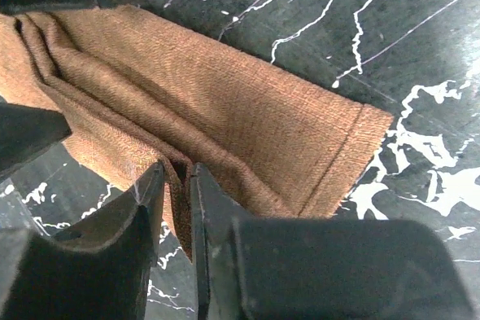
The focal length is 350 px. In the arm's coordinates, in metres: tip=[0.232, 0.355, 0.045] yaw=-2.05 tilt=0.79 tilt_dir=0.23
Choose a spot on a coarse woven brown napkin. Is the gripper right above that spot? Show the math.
Coarse woven brown napkin: at (163, 96)
Where the gripper would land: (176, 168)
Offset right in the picture: about -0.019 m
Offset up in the picture: about 0.026 m
Picture right, in the arm's axes = (cos(yaw), sin(yaw)) = (cos(-2.05), sin(-2.05)) = (-0.461, -0.887)
Picture up, in the arm's axes = (-sin(yaw), cos(yaw)) = (0.887, -0.461)
Move = offset right * picture right + offset up * picture up = -0.019 * (-0.461, -0.887) + 0.026 * (0.887, -0.461) = (0.032, 0.005) m
Target = tip + move = (0.232, 0.355) + (0.032, 0.005) = (0.264, 0.360) m
Distance to move = sqrt(0.032^2 + 0.005^2) = 0.032 m
Lined up (within 0.02 m)? 0.032 >= 0.02, so no
